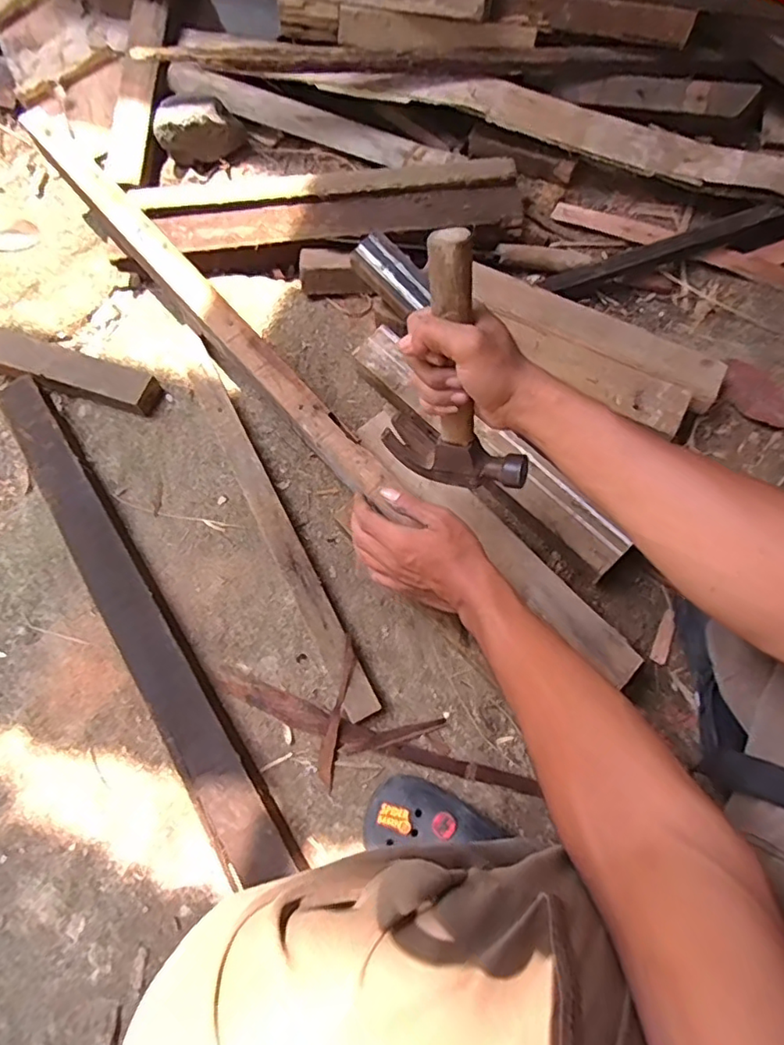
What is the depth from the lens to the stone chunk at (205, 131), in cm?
84.2
